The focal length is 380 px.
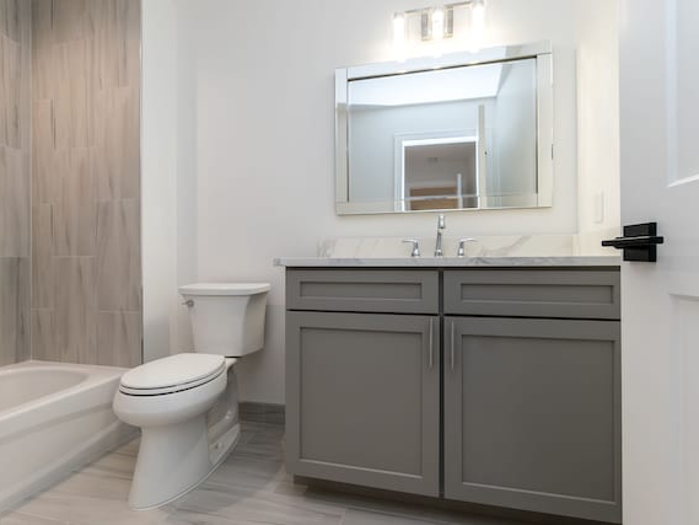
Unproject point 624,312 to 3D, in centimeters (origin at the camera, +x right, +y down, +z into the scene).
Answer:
(50, 9, 70)

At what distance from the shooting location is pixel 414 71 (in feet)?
6.24

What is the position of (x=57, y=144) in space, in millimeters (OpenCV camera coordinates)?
(-1605, -647, 2087)

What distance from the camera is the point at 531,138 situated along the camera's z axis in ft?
5.86

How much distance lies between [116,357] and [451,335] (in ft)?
5.75

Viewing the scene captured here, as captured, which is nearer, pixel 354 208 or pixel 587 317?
pixel 587 317

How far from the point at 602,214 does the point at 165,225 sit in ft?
6.87

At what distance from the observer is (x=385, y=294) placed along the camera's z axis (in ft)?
4.43

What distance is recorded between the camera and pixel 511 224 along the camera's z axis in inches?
71.8

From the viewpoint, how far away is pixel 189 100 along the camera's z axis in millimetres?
2214

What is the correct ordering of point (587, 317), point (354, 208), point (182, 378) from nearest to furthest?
1. point (587, 317)
2. point (182, 378)
3. point (354, 208)

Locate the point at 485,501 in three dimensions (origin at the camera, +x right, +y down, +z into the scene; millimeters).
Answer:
(437, 765, 1237)

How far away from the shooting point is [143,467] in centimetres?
142

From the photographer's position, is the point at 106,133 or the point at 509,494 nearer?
the point at 509,494

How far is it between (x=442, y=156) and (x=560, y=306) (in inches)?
38.0

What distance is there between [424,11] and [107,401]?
2400 millimetres

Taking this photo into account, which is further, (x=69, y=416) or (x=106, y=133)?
(x=106, y=133)

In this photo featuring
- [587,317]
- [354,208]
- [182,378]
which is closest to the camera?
[587,317]

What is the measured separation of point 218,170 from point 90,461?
61.4 inches

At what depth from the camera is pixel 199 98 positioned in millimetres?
2220

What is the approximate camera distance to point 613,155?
4.48 feet

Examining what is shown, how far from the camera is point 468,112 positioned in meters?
1.85

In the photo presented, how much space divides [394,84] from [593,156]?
3.17 ft
